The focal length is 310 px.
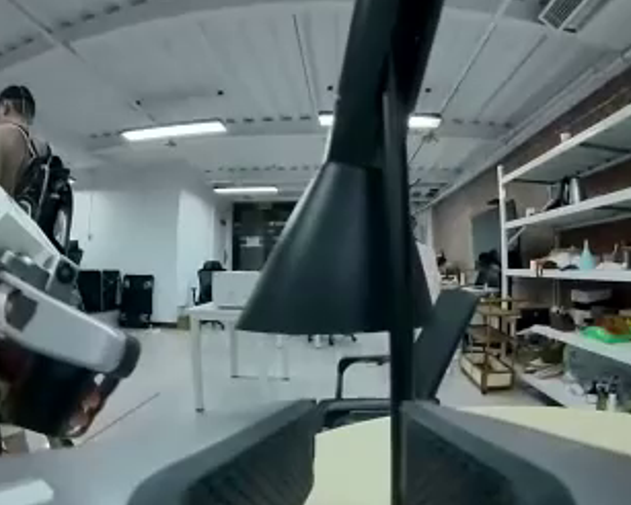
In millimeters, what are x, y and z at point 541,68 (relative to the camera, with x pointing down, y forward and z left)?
(-1727, 2151, -2030)

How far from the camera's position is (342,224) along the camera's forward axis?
0.160 m

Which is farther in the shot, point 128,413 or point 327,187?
point 128,413

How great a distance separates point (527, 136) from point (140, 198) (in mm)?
5714

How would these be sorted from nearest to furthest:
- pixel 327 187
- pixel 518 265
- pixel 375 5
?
pixel 375 5 → pixel 327 187 → pixel 518 265

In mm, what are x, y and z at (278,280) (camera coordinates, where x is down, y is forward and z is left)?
(15, 169, 20)

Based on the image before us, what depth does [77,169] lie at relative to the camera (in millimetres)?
4983

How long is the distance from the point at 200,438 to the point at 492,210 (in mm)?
3597

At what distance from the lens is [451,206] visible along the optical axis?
202.58 inches

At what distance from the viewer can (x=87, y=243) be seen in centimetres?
505.3

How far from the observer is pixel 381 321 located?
14.5 centimetres

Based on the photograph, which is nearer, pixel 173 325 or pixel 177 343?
pixel 177 343

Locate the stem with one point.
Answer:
(401,454)

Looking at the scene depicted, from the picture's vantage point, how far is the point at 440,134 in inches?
138.27

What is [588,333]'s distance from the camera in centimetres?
142.3

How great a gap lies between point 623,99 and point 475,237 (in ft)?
8.075

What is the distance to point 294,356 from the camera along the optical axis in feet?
11.701

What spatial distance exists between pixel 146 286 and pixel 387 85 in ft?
18.441
